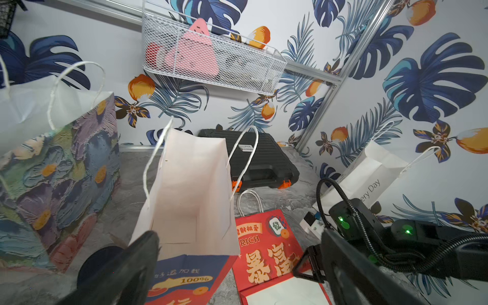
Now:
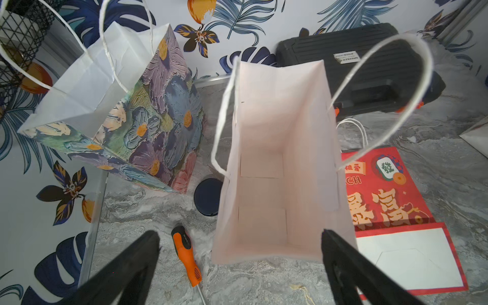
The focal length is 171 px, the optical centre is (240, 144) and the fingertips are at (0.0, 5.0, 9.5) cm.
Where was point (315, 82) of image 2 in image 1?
[221, 151]
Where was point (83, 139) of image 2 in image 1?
out of view
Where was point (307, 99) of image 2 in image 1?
[216, 164]
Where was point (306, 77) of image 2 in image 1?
[216, 147]
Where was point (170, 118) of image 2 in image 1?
[83, 167]
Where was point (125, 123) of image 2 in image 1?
[37, 156]
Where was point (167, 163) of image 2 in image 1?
[59, 218]
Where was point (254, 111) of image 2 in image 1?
[175, 170]
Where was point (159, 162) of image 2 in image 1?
[51, 214]
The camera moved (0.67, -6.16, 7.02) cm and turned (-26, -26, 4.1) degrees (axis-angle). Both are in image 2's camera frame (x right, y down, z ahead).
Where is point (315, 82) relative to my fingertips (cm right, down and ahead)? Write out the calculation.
Match in image 1: (221, 151)
Lens distortion: small, but non-square pixels can throw off triangulation
Estimated depth ≈ 23.8 cm
Right of the camera ≈ 10.4 cm
Down from the camera ≈ -8.1 cm
Offset = (right, down, depth) − fingertips = (10.4, -8.1, 23.8) − (0.0, 5.0, 9.5) = (10.4, -13.1, 14.3) cm
Would closing now pinch that exact spot? no
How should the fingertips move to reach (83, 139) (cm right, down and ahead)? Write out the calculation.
Match in image 1: out of view, so can't triangulate
Estimated depth ≈ 21.4 cm
Right of the camera = (x − centre x) × depth ÷ focal length = (83 − 240) × 21.4 ÷ 171 = -19.6 cm
Down from the camera = (y − centre y) × depth ÷ focal length = (139 − 144) × 21.4 ÷ 171 = -0.6 cm
Offset = (right, down, depth) − fingertips = (-19.6, -0.6, 21.4) − (0.0, 5.0, 9.5) = (-19.6, -5.6, 11.9) cm
Would closing now pinch that exact spot? no
